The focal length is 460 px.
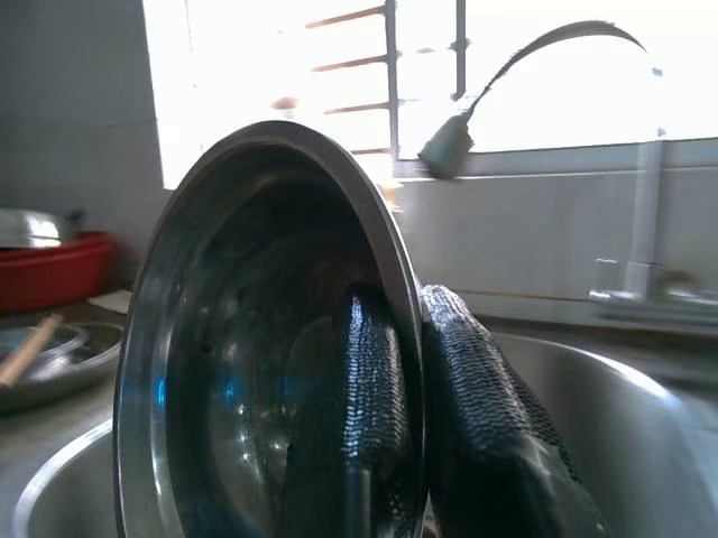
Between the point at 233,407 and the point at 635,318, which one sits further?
the point at 635,318

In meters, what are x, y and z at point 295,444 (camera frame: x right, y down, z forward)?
(-0.009, 0.025, 0.062)

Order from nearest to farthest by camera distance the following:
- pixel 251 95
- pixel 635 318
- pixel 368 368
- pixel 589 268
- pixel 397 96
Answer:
1. pixel 368 368
2. pixel 635 318
3. pixel 589 268
4. pixel 397 96
5. pixel 251 95

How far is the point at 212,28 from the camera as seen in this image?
84.1 cm

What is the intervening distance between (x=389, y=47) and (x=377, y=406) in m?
0.733

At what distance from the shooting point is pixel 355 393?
62 mm

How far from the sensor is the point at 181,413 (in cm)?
17.8

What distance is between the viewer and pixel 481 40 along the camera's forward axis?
0.647 m

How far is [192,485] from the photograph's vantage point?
168 mm

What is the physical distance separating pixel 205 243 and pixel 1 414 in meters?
0.397

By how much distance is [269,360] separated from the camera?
17.6 centimetres

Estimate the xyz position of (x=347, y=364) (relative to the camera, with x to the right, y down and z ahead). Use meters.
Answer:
(-0.002, 0.015, 0.067)

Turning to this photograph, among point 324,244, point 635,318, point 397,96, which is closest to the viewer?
point 324,244

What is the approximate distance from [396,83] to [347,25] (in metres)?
0.129

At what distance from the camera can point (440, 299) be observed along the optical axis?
85 mm

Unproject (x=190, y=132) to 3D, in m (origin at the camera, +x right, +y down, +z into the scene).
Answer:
(-0.327, -0.253, 0.875)

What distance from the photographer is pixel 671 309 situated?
43.1 centimetres

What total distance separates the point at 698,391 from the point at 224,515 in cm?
43.2

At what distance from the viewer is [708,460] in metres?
0.342

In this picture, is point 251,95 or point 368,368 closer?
point 368,368

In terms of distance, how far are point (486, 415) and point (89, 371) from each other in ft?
1.528

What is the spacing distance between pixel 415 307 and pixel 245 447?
124mm

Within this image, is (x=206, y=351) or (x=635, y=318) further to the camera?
(x=635, y=318)
